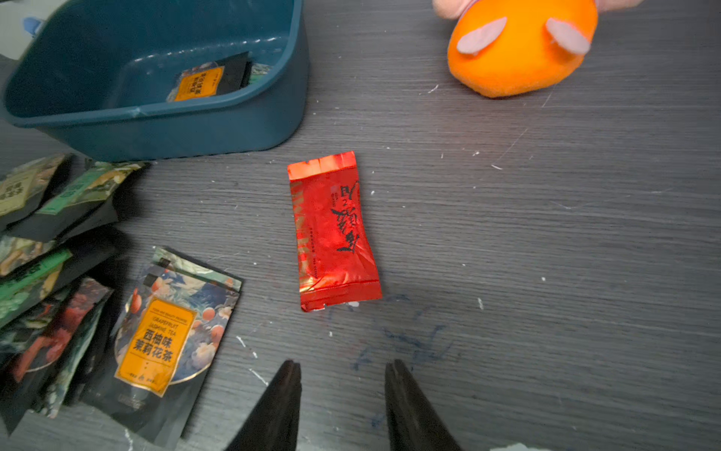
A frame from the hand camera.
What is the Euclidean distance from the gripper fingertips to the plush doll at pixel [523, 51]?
It's 0.205 m.
